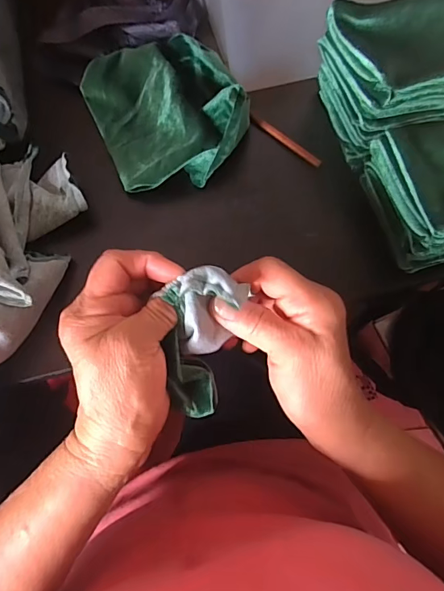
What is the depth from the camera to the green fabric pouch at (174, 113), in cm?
38.9
